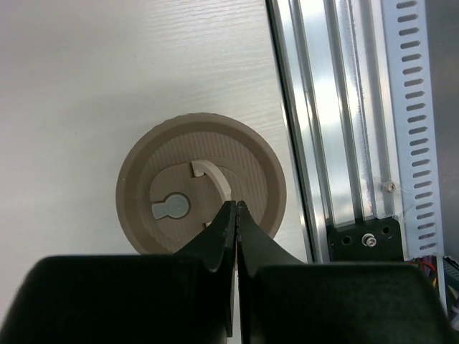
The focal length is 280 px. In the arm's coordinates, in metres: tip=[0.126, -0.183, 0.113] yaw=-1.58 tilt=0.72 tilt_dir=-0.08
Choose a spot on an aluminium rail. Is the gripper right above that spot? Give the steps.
Aluminium rail: at (337, 143)
Going straight down, the gripper lands at: (231, 192)
Offset right in the image ≈ 0.100 m
Offset up in the image ≈ 0.028 m
Image right, in the arm's axes = (cos(yaw), sin(yaw)) = (cos(-1.58), sin(-1.58)) = (-0.009, -1.000)
Image up, in the arm's axes = (-sin(yaw), cos(yaw)) = (1.000, -0.009)
Move = offset right · image right + offset up · image up = 0.100 · (-0.009, -1.000) + 0.028 · (1.000, -0.009) = (0.027, -0.100) m
Goal = tip + move = (0.126, -0.183) + (0.027, -0.100) = (0.153, -0.283) m
Distance to move = √(0.027² + (-0.100)²) = 0.104 m
Lined up (within 0.02 m)? 0.104 ≥ 0.02, so no
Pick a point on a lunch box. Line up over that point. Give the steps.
Lunch box: at (201, 183)
Going straight down, the gripper lands at: (231, 192)
Offset right in the image ≈ -0.020 m
Offset up in the image ≈ 0.006 m
Image right, in the arm's axes = (cos(yaw), sin(yaw)) = (cos(-1.58), sin(-1.58)) = (-0.009, -1.000)
Image up, in the arm's axes = (-sin(yaw), cos(yaw)) = (1.000, -0.009)
Move = offset right · image right + offset up · image up = -0.020 · (-0.009, -1.000) + 0.006 · (1.000, -0.009) = (0.006, 0.020) m
Goal = tip + move = (0.126, -0.183) + (0.006, 0.020) = (0.132, -0.163) m
Distance to move = √(0.006² + 0.020²) = 0.021 m
Lined up to begin with (within 0.02 m)? 0.021 ≥ 0.02, so no
